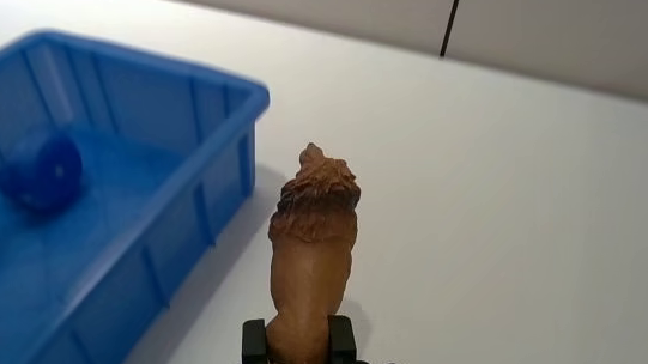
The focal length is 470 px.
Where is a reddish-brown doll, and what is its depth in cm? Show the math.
Location: (315, 232)
Endpoints: (269, 283), (343, 295)
Size in pixels = sqrt((343 - 269)^2 + (295 - 283)^2) = 75 px
Physical size ≈ 2.7 cm
Distance = focal length * physical size / size in pixels = 470 * 2.7 / 75 = 16.9 cm
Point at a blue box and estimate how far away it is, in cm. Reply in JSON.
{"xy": [147, 61], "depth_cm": 29.1}
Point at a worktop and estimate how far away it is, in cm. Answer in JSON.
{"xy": [525, 228], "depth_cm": 29.6}
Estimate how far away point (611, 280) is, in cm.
26.8
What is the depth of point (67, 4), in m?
0.516
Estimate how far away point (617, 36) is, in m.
0.381
